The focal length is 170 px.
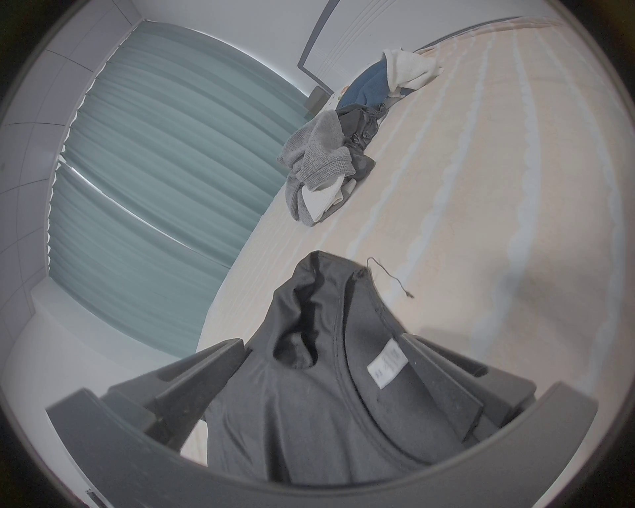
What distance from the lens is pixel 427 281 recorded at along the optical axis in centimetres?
11.6

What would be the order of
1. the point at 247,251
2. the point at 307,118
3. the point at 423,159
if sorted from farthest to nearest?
the point at 307,118, the point at 247,251, the point at 423,159

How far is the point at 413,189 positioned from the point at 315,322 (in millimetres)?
184

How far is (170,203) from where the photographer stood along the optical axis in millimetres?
1151

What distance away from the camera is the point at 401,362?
10.0 centimetres

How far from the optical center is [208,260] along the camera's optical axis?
145.0cm

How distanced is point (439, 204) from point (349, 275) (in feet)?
0.362

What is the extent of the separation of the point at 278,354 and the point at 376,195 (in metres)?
0.222

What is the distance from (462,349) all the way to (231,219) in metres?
1.607

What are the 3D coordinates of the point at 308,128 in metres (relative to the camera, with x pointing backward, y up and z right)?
(-0.301, 0.257, -0.017)

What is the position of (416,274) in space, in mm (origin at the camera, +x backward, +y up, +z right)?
(-126, -16, 80)

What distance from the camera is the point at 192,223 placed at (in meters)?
1.280

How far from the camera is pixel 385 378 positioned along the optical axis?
0.101 metres

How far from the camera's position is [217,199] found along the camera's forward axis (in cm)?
129.1

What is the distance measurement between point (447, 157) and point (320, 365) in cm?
25.6

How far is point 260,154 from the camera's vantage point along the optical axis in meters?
1.279

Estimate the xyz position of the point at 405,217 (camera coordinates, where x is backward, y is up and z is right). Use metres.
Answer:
(-0.162, 0.038, 0.090)

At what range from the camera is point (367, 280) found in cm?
15.9

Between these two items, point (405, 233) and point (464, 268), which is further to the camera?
point (405, 233)

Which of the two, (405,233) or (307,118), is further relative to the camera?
(307,118)

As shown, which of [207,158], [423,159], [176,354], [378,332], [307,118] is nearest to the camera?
[378,332]

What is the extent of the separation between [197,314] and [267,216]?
1511mm
